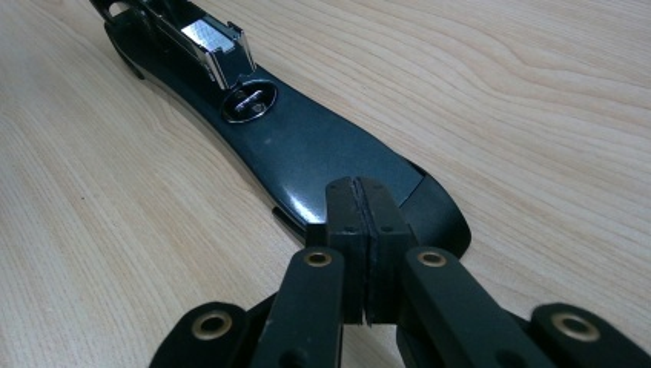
- Estimate the distance between the camera and the metal magazine @ (211, 39). In cm, please.
- It's roughly 13.3 centimeters from the lens.
- closer one? pixel (590, 88) / pixel (28, 339)
- Closer: pixel (28, 339)
- Less than 7 centimeters from the camera: is that where pixel (23, 229) is? Return a boolean.
- false
- Give the depth of pixel (89, 266) relative to the camera. In cm, please.
- Its depth is about 13.5 centimeters.
- Quick one: depth of pixel (229, 163), in cm?
- Somewhere near 15.5 centimeters.
- what's the real distance pixel (23, 229) to the metal magazine @ (211, 39)
In cm, please.
- Close to 12.0 centimeters.
- Is pixel (370, 144) more than 30 centimeters from where the picture was taken? Return a boolean.
- false
